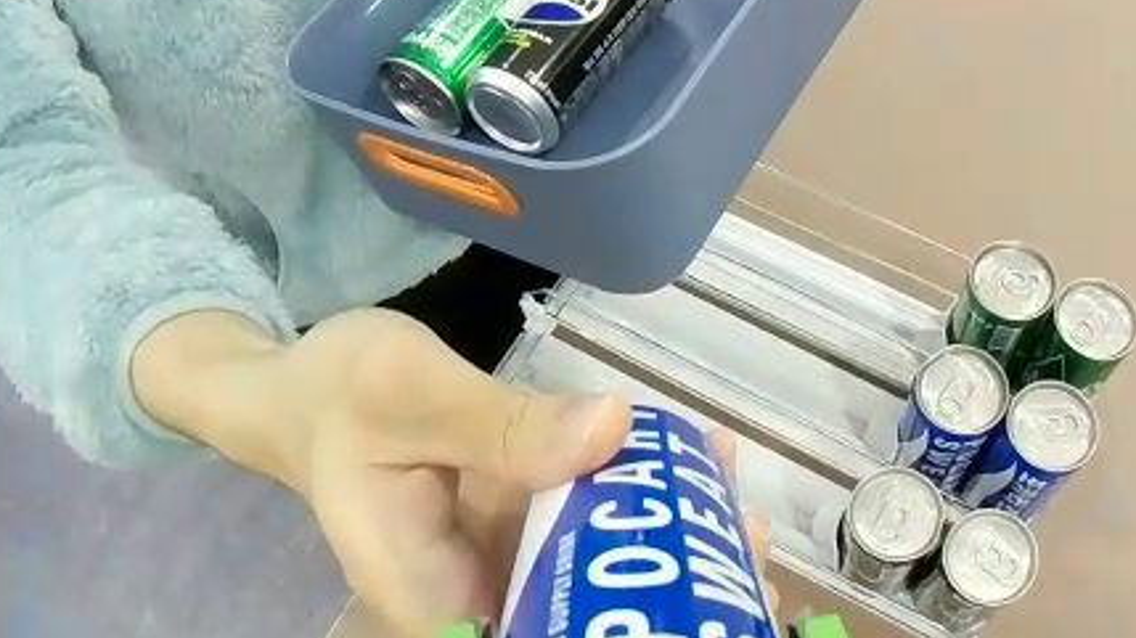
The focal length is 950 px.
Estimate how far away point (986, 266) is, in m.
0.523
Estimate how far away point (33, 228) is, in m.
0.342
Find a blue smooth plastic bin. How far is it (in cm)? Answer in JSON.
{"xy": [552, 215], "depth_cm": 37.7}
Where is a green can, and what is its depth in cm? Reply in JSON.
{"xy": [1087, 337], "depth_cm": 49.5}
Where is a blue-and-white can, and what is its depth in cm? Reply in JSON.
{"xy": [957, 395], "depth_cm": 49.4}
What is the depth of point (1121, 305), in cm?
50.2
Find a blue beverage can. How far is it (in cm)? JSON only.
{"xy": [1047, 440], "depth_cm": 47.5}
